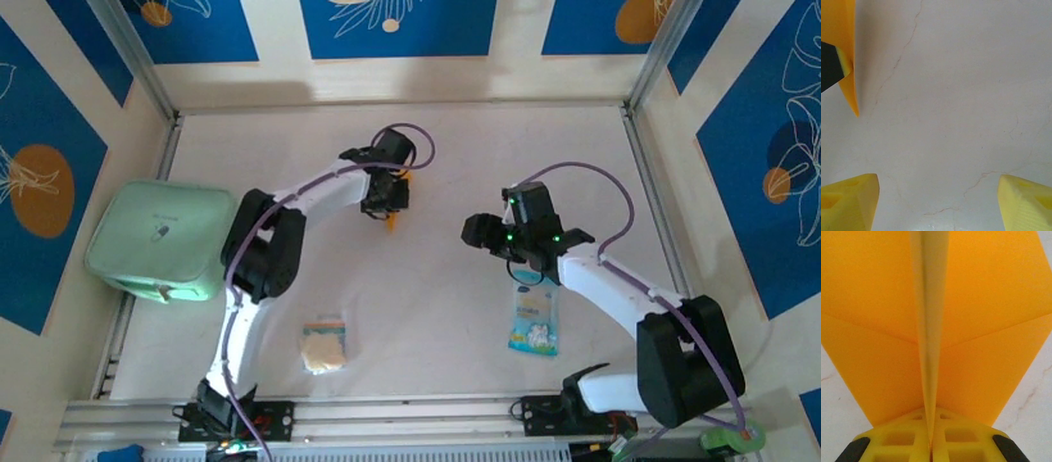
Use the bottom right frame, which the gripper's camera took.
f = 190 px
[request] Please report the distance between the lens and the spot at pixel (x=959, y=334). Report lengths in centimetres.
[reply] about 8.7 centimetres
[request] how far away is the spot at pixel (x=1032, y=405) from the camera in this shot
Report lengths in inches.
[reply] about 4.9 inches
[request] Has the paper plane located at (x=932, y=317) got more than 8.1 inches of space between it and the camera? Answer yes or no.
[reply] no
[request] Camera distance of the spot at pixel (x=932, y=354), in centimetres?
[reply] about 8.7 centimetres
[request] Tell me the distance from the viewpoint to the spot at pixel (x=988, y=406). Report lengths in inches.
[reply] about 3.8 inches
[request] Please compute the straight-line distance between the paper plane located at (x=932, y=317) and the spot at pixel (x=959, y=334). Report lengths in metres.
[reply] about 0.014 metres
